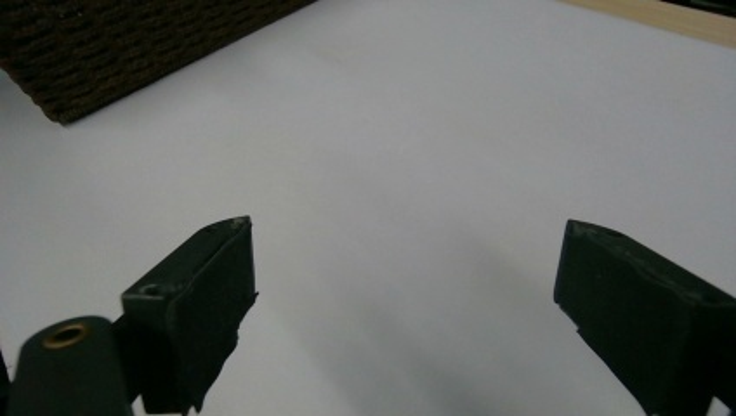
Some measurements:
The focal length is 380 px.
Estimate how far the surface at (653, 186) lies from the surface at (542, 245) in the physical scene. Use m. 0.083 metres
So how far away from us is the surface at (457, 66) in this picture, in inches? 12.3 inches
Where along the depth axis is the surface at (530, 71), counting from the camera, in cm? 29.9 centimetres
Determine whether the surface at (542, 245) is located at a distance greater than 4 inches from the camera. Yes
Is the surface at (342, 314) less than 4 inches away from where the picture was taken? No
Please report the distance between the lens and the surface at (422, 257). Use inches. 8.3 inches
